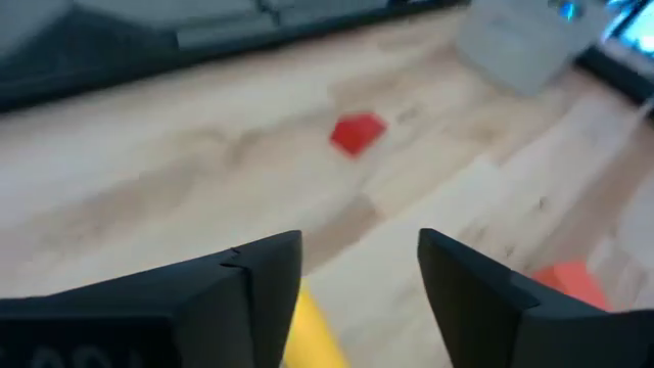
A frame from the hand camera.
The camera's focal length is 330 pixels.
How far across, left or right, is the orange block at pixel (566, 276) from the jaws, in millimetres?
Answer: 159 mm to the right
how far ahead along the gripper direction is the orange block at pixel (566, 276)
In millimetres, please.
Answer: Approx. 103 mm
